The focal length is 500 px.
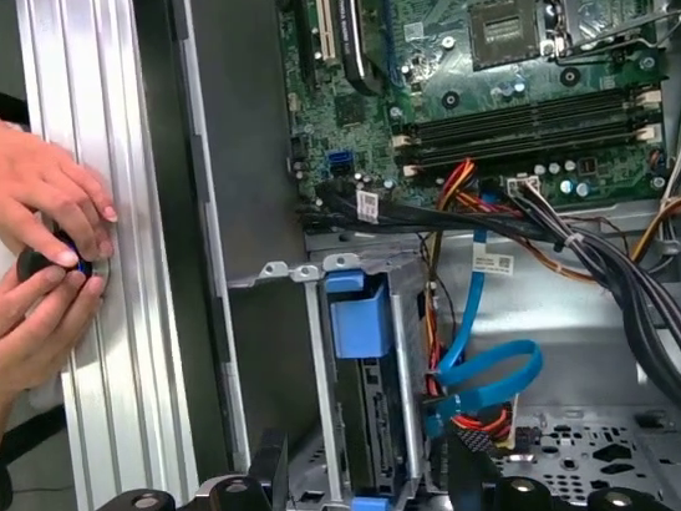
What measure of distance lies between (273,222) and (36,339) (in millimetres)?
257

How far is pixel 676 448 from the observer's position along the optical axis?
288 mm

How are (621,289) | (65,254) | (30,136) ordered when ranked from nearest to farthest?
(621,289)
(65,254)
(30,136)

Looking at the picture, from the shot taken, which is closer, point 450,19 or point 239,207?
point 239,207

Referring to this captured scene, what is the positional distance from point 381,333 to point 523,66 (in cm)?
21.2

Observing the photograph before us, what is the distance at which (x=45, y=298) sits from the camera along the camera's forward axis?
423mm

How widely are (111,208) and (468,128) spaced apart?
322 millimetres

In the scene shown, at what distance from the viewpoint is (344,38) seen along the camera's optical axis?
0.29m

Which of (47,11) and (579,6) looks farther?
(47,11)

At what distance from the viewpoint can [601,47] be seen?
0.30m

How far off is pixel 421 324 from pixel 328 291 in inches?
3.26

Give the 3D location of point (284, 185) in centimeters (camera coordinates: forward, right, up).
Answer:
(34.8, -3.9, 4.9)

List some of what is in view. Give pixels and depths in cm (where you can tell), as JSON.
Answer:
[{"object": "ribbed aluminium rail", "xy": [130, 426], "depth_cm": 47.8}, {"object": "grey perforated drive cage", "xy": [318, 389]}, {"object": "looped blue flat cable", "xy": [489, 377]}]

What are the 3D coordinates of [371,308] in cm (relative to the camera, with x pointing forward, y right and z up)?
(22.2, 1.4, -2.4)

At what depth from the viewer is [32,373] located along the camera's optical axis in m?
0.45

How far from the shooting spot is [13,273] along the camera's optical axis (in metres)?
0.44

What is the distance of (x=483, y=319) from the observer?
0.36 meters

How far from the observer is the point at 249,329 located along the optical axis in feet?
0.94
